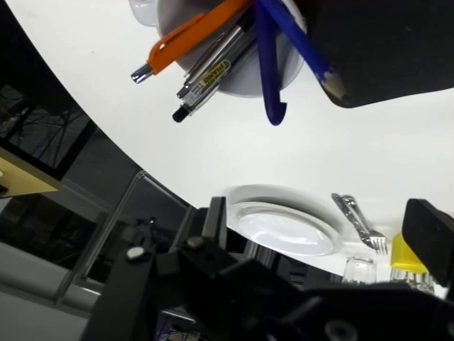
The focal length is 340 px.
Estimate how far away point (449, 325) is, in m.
0.074
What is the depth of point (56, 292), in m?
3.197
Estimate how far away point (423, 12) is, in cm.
25.4
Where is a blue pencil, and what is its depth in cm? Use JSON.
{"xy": [300, 45], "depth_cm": 15.7}
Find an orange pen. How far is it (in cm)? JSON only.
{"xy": [202, 33], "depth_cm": 20.6}
